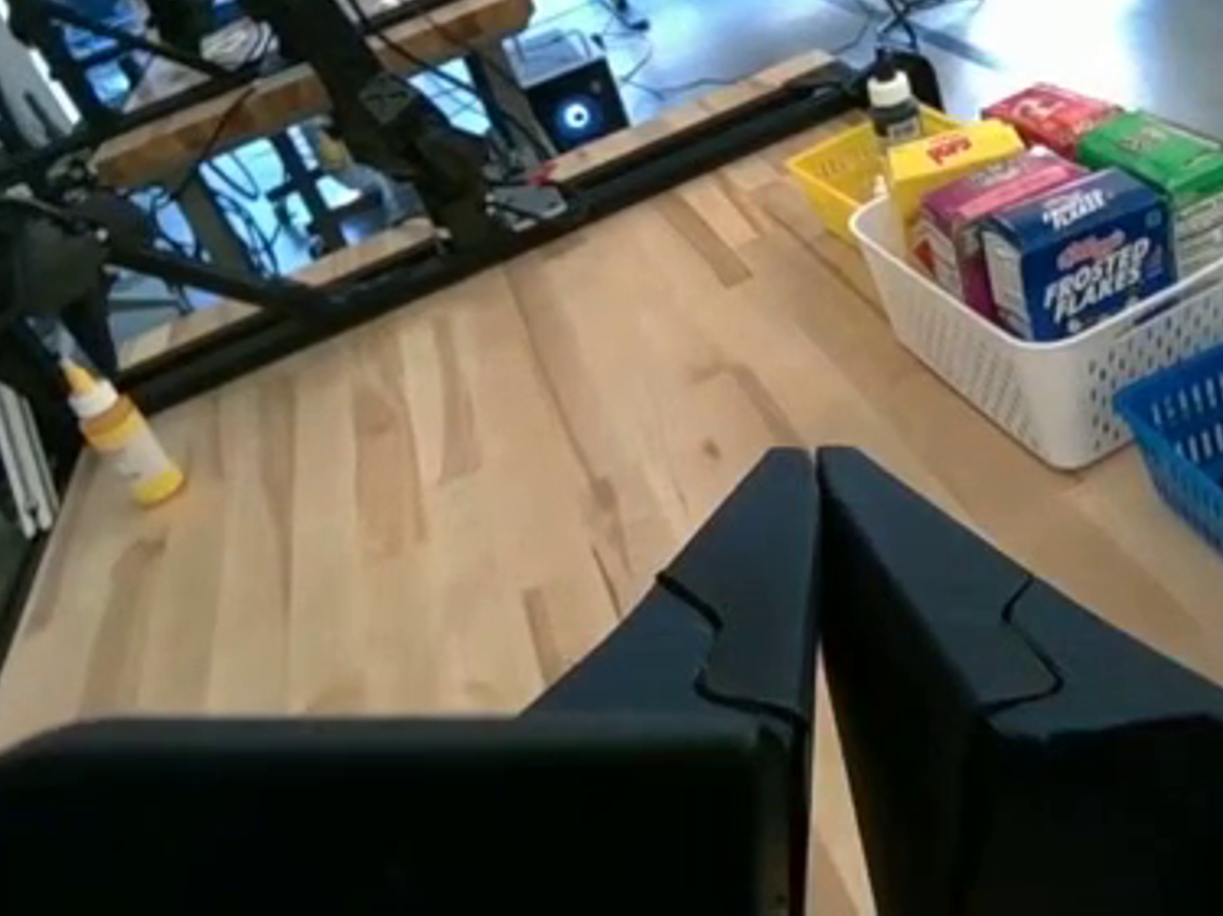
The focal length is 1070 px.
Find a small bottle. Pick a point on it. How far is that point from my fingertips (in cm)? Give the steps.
Where the fingertips would meet: pixel (834, 504), depth ~ 10.9 cm
Small bottle: pixel (109, 422), depth ~ 71.5 cm
Forward = object depth - fingertip depth = 71.5 - 10.9 = 60.6 cm
Right of the fingertips ~ -43.2 cm
Down from the fingertips ~ 4.8 cm
Distance = sqrt(forward**2 + right**2 + down**2) = sqrt(60.6**2 + (-43.2)**2 + 4.8**2) = 74.6 cm
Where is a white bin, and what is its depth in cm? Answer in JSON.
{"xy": [1038, 383], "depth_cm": 48.5}
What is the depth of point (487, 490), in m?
0.650
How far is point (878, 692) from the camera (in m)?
0.079
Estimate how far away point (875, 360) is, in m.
0.646
